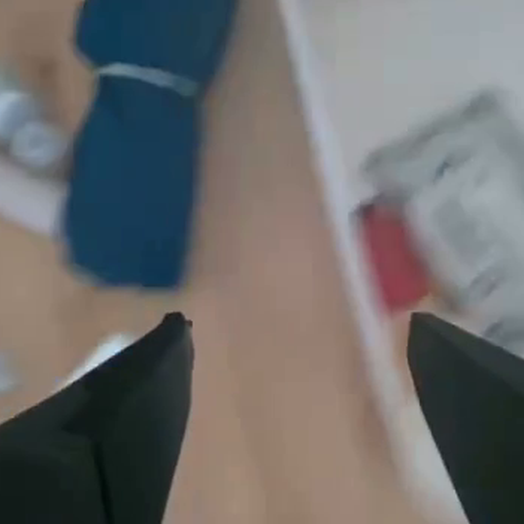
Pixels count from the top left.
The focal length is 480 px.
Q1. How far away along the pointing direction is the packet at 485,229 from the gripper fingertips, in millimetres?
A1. 284 mm in the pointing direction.

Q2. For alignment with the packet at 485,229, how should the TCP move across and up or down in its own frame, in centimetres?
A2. Go 17 cm to the right and 6 cm down.

